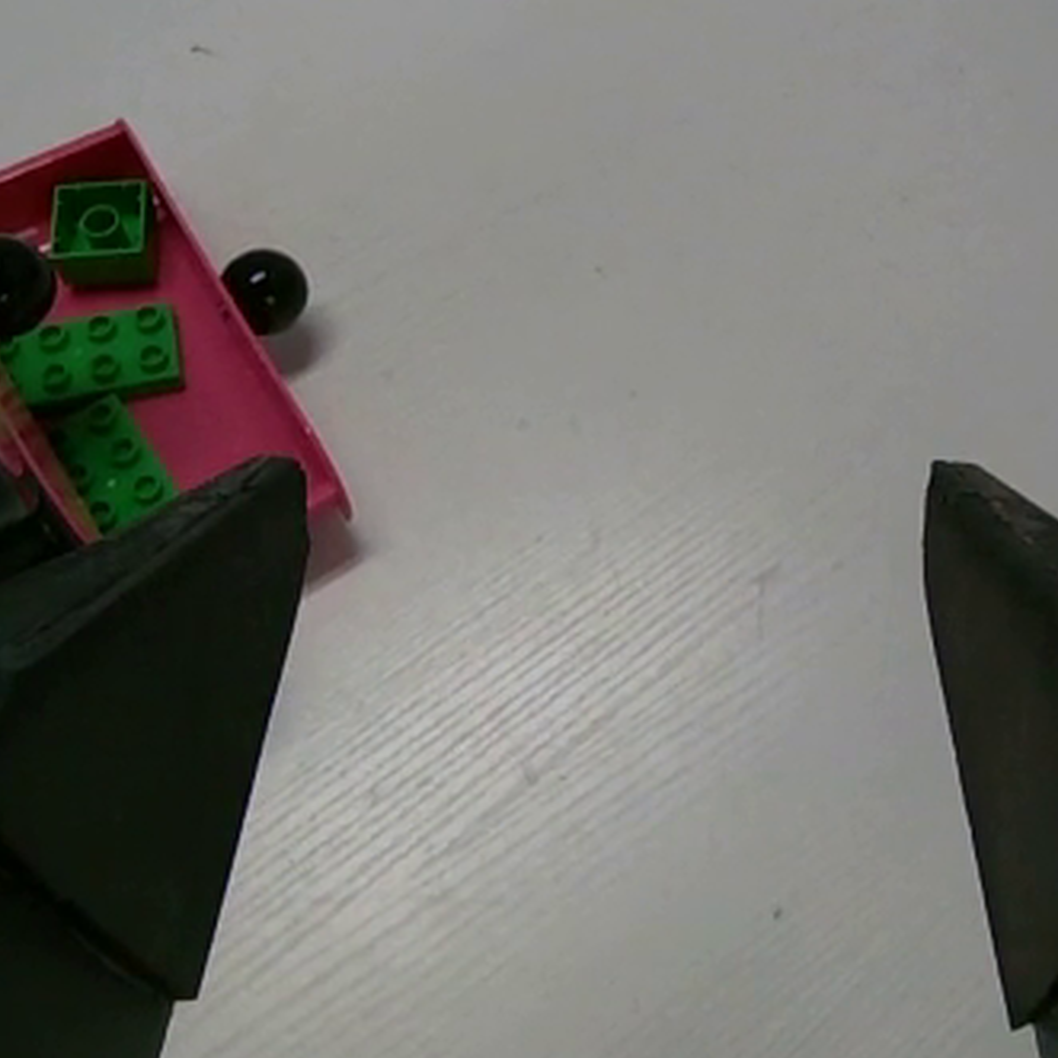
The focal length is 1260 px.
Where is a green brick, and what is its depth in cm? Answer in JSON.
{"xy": [107, 353], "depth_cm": 42.8}
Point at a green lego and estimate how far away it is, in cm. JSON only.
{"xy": [107, 247], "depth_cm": 44.6}
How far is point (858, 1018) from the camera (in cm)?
36.5
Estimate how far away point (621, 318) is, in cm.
47.5
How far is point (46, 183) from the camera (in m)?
0.450
